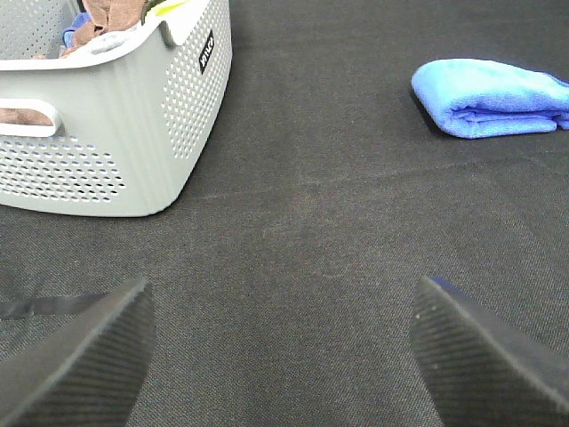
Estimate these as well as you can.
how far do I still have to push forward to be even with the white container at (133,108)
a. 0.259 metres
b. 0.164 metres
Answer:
a
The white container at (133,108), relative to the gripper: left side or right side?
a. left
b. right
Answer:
a
